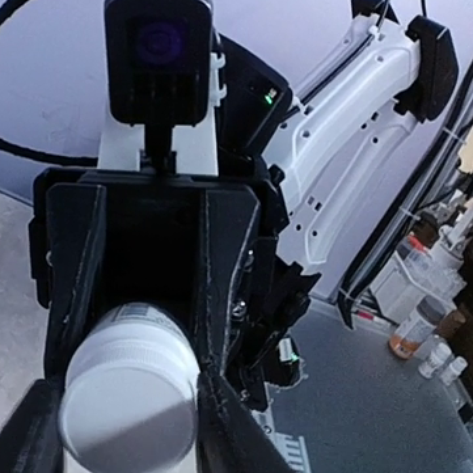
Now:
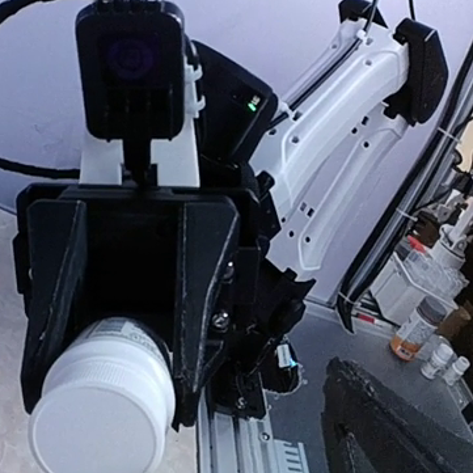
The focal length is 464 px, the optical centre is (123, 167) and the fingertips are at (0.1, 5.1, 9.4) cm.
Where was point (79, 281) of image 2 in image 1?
[99, 265]
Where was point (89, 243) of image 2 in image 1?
[108, 228]
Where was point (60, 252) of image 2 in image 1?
[82, 235]
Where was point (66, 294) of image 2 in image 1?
[88, 277]
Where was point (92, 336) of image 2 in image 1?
[118, 319]
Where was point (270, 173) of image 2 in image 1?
[280, 167]
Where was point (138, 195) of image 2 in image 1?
[158, 182]
